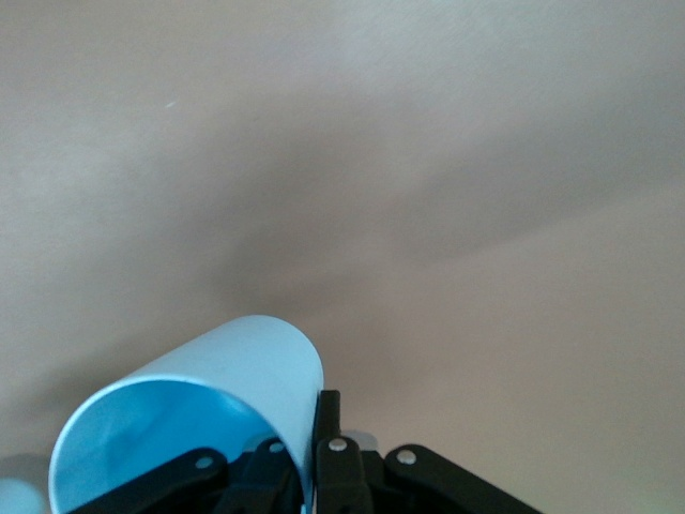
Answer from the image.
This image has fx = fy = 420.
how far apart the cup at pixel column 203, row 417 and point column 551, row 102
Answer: 10.8 in
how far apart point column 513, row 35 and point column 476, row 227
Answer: 4.9 in
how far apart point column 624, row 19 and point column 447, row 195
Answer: 5.7 in
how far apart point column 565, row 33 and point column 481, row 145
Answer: 3.1 in
